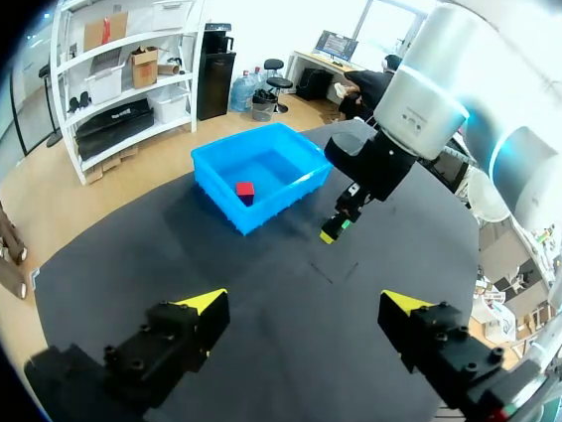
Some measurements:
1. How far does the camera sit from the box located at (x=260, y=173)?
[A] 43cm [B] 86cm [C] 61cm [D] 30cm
A
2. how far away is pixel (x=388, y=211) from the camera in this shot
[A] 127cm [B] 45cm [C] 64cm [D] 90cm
B
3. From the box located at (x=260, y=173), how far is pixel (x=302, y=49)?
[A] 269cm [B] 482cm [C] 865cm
A
